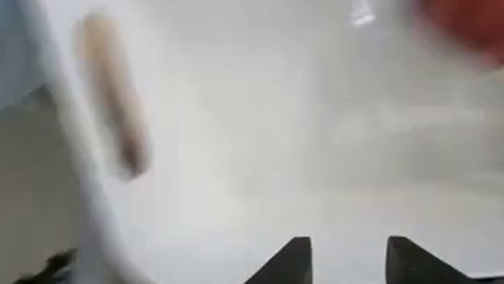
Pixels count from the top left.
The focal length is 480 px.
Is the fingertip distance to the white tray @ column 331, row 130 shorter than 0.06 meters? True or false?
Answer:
false
